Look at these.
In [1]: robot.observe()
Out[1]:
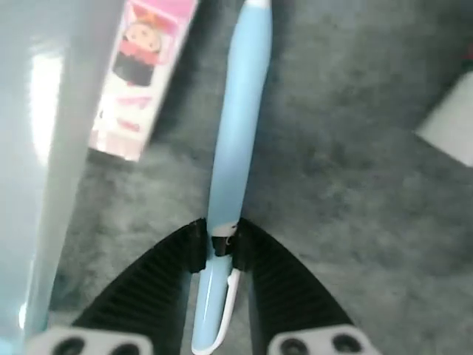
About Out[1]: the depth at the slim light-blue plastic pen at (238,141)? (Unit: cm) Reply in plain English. The depth of the slim light-blue plastic pen at (238,141) is 10.9 centimetres.
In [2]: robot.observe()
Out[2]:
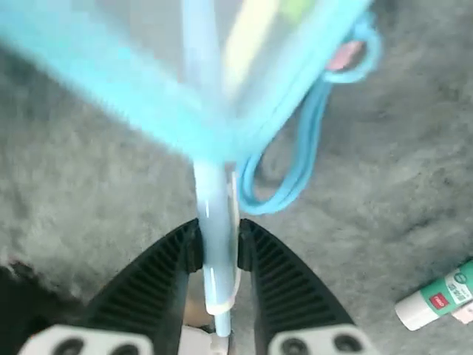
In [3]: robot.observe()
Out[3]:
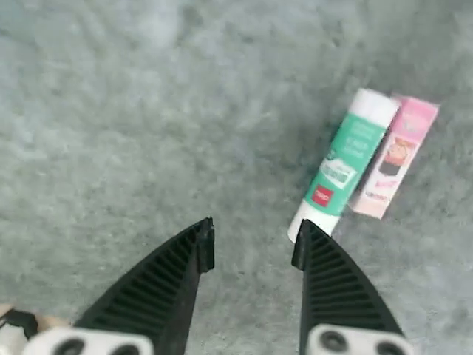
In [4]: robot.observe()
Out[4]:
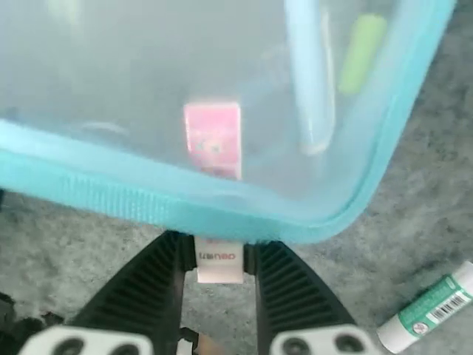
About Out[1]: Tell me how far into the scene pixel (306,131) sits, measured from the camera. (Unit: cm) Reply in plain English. From the lens, pixel (306,131) is about 11.2 centimetres away.
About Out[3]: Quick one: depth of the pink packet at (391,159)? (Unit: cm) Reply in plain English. The pink packet at (391,159) lies at roughly 16.5 centimetres from the camera.
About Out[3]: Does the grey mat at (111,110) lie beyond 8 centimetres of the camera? Yep
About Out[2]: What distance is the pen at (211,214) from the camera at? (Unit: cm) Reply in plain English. Measured from the camera, the pen at (211,214) is 12.5 centimetres away.
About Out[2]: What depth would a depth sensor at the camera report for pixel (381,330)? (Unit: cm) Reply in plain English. Pixel (381,330) lies at roughly 25.7 centimetres from the camera.
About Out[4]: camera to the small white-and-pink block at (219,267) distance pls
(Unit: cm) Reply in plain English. Seen from the camera, the small white-and-pink block at (219,267) lies at a depth of 12.2 centimetres.
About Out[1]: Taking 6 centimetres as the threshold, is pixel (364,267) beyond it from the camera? Yep
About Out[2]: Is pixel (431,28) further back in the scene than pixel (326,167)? Nope
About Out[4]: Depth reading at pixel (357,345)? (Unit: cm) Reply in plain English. From where the picture was taken, pixel (357,345) is about 7.6 centimetres away.
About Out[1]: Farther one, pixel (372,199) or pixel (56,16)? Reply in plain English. In terms of distance to the camera, between pixel (372,199) and pixel (56,16) the larger belongs to pixel (372,199).
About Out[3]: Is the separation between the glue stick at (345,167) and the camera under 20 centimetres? Yep
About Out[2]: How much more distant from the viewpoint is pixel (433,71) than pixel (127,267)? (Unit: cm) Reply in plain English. The range offset of pixel (433,71) beyond pixel (127,267) is 6.7 centimetres.
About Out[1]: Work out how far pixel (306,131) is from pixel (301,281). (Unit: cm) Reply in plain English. Between pixel (306,131) and pixel (301,281), the distance is 4.8 centimetres.
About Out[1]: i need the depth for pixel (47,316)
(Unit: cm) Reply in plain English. The camera's distance to pixel (47,316) comes out to 15.0 centimetres.
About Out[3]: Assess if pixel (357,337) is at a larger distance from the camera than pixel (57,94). Nope
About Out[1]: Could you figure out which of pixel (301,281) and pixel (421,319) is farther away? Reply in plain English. Of pixel (301,281) and pixel (421,319), the one with the larger depth is pixel (421,319).
